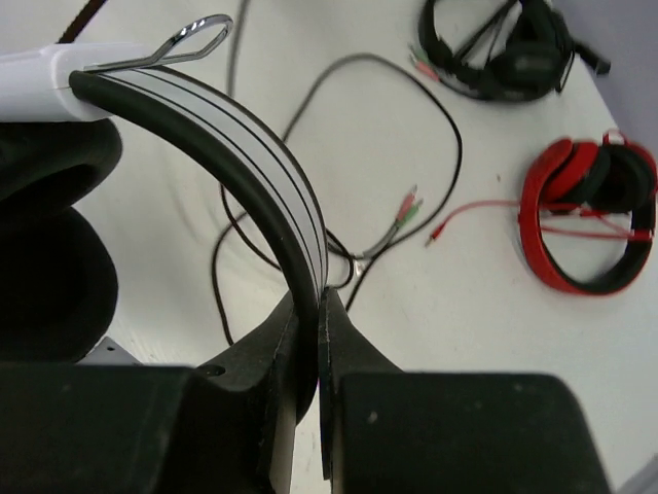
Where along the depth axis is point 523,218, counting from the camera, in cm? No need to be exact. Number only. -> 46
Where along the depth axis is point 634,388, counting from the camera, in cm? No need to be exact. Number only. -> 49
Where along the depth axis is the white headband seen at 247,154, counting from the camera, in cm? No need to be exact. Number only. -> 11
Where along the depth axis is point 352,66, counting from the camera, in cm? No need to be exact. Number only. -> 48
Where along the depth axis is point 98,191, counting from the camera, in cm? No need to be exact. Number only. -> 39
